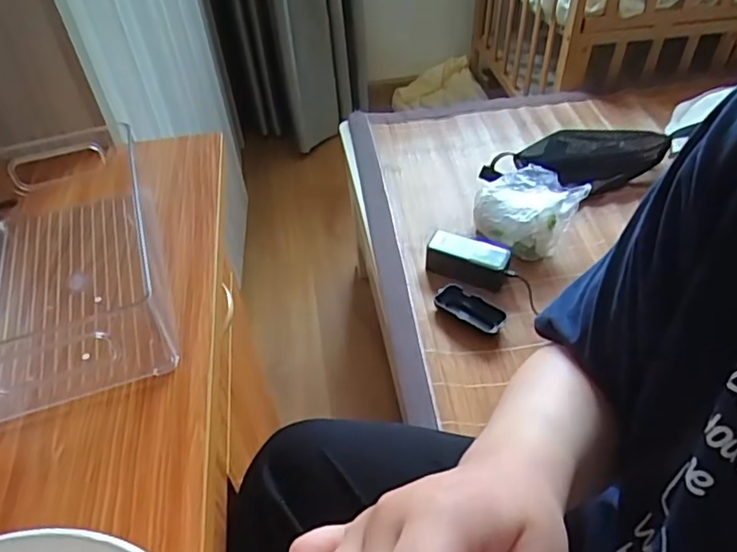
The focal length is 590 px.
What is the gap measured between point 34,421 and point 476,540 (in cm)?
34.2

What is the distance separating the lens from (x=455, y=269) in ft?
3.040

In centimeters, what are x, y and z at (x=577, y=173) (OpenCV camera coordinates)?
(37.1, -18.3, 105.0)

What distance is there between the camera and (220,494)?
53.6 centimetres

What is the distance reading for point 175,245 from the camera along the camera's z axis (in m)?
0.558

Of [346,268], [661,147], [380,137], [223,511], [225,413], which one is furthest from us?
[346,268]

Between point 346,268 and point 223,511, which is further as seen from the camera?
point 346,268

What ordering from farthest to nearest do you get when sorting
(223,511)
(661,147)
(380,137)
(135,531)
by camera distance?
(380,137), (661,147), (223,511), (135,531)

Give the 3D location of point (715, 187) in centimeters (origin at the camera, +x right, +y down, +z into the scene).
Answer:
(16.7, -4.3, 28.4)

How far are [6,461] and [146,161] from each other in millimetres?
331

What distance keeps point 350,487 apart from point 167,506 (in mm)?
172

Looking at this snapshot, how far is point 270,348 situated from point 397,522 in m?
1.246

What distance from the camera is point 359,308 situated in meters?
1.567

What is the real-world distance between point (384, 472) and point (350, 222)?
3.805 ft

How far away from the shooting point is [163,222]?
1.869 ft

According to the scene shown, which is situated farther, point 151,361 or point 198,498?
point 151,361

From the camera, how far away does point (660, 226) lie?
31.5 centimetres

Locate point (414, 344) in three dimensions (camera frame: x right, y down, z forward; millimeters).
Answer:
(65, 97, 836)

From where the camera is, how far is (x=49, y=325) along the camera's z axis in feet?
1.569

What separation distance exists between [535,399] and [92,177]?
0.480m

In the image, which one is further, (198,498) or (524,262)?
(524,262)

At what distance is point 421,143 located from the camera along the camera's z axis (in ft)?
3.943

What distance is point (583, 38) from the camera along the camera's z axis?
1.212 meters
